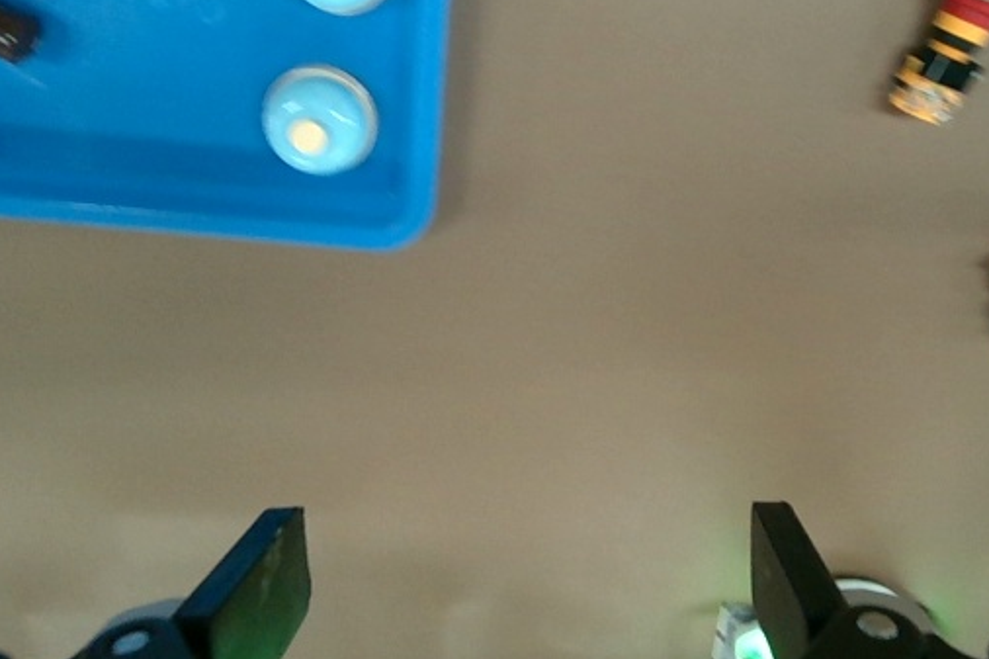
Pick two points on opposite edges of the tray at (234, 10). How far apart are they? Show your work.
Actual size ~ 25.1 cm
Endpoints: (20, 10), (448, 10)
Size in the image = 448 - 20 = 428 px
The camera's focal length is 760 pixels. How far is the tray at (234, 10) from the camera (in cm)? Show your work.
Distance = focal length * actual size / size in the image = 760 * 25.1 / 428 = 44.6 cm
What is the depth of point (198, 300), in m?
0.521
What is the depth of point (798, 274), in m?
0.543
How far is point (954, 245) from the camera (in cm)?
54.2
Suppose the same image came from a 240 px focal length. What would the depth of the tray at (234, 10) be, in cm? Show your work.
Distance = focal length * actual size / size in the image = 240 * 25.1 / 428 = 14.1 cm
